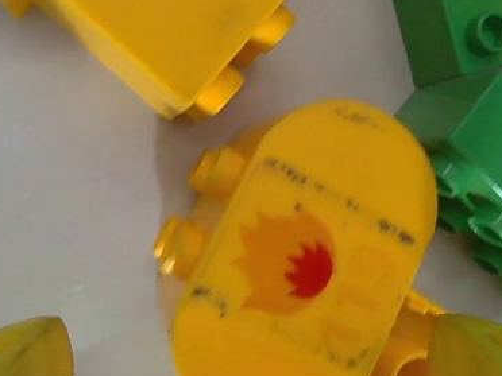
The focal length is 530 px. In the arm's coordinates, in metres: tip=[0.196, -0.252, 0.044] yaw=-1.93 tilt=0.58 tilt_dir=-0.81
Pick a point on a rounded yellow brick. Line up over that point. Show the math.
Rounded yellow brick: at (301, 270)
Spot straight below the gripper: (249, 343)
Gap right in the image ≈ 0.009 m
Gap up in the image ≈ 0.013 m
Image right, in the arm's axes = (cos(yaw), sin(yaw)) = (cos(-1.93), sin(-1.93)) = (-0.352, -0.936)
Image up, in the arm's axes = (-sin(yaw), cos(yaw)) = (0.936, -0.352)
Move = gap right · image right + gap up · image up = 0.009 · (-0.352, -0.936) + 0.013 · (0.936, -0.352) = (0.009, -0.013) m
New position = tip + move = (0.196, -0.252) + (0.009, -0.013) = (0.205, -0.265) m
Length of the move = √(0.009² + (-0.013)²) = 0.016 m
Lined up before moving (within 0.02 m)? 0.016 < 0.02, so yes
